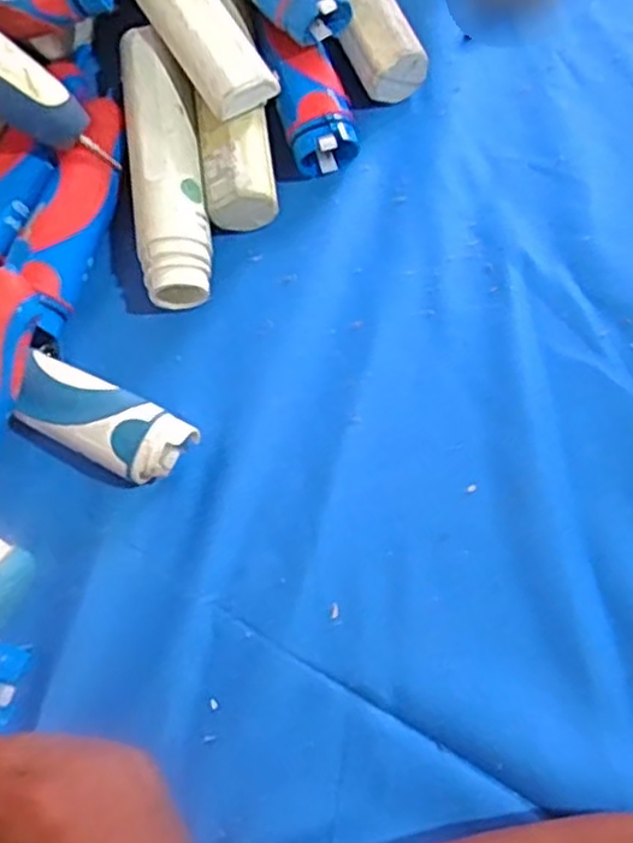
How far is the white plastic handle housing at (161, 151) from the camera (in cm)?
38.5
